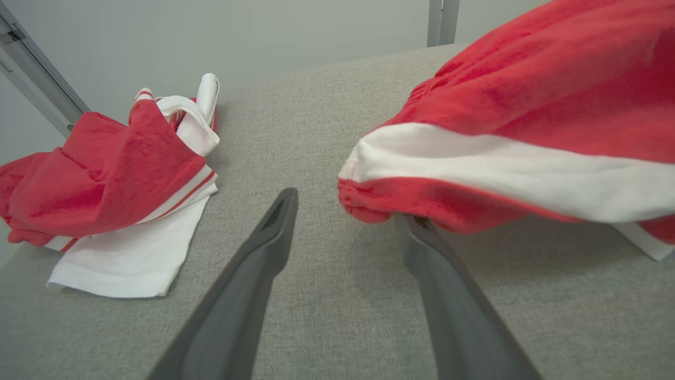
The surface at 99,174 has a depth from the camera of nineteen centimetres.
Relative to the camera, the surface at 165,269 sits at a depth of seventeen centimetres.
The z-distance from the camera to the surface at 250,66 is sixty-eight centimetres.
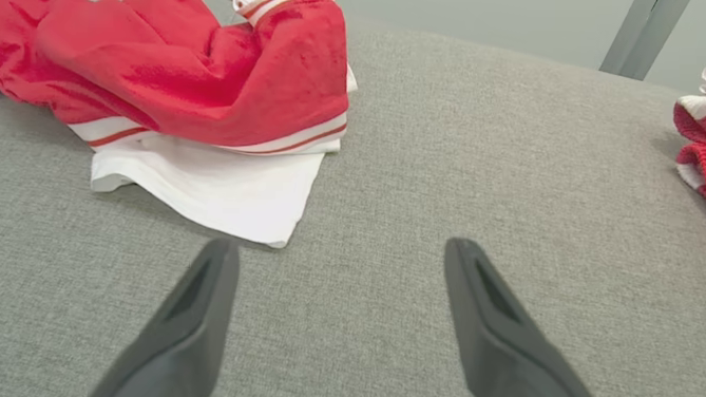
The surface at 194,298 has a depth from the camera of nine centimetres.
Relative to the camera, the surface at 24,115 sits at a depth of thirty centimetres.
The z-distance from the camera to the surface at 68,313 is twenty centimetres.
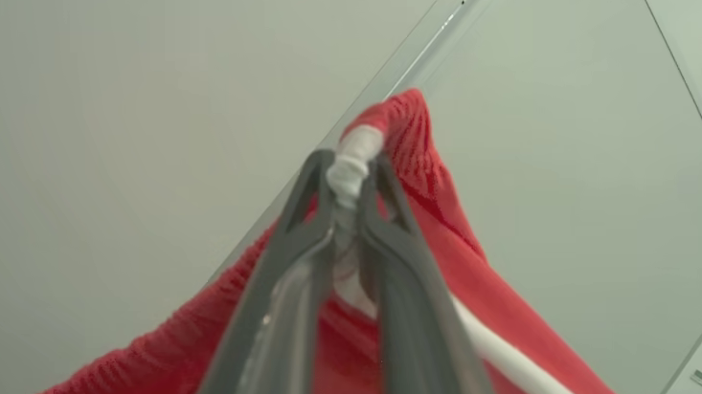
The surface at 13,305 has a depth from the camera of forty-seven centimetres.
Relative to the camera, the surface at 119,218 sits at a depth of forty-seven centimetres.
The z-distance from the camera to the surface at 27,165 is forty-two centimetres.
